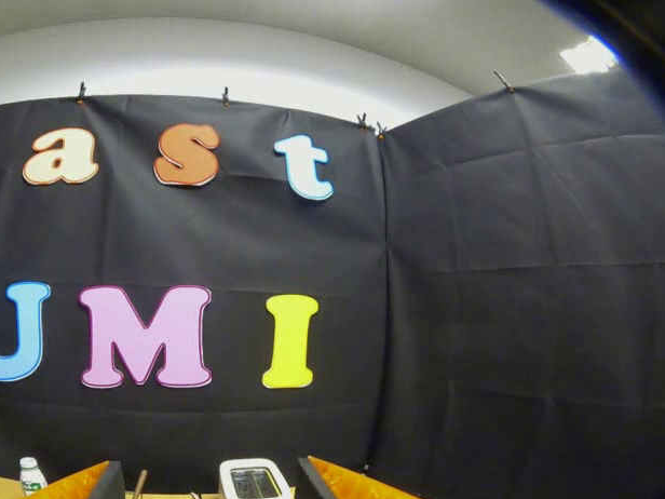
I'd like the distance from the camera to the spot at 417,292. It's about 117.2 cm away.
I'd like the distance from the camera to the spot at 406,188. It's about 134.2 cm away.
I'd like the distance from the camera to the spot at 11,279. It's about 65.5 cm away.
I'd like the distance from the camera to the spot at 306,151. It's about 129.4 cm away.
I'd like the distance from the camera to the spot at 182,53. It's about 143.4 cm away.
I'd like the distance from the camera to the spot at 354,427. It's about 103.8 cm away.
